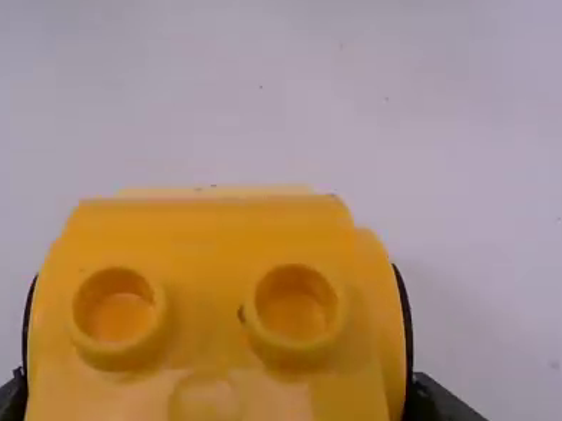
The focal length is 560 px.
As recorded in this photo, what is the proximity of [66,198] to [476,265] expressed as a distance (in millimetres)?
94

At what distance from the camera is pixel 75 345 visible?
0.07 meters

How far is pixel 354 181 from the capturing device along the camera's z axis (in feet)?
0.45

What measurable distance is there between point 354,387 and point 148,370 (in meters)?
0.03

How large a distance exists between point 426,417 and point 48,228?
8.8 centimetres

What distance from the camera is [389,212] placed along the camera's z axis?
0.13m

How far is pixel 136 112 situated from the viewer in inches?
5.74

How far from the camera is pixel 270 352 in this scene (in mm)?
69

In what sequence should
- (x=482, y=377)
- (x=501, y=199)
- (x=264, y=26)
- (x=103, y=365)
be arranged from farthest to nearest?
(x=264, y=26) > (x=501, y=199) > (x=482, y=377) > (x=103, y=365)

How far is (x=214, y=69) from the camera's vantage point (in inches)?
6.17

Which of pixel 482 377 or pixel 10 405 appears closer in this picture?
pixel 10 405

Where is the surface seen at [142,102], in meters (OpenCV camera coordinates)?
(-0.037, -0.029, 0.148)

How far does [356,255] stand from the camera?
7.9 centimetres

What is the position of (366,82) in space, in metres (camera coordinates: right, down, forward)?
(0.023, -0.035, 0.157)

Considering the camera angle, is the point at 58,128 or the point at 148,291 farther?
the point at 58,128

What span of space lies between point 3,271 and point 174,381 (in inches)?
2.72

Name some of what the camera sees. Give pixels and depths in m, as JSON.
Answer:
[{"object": "taxi", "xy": [205, 340], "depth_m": 0.070}]

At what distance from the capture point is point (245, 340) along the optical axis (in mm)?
71
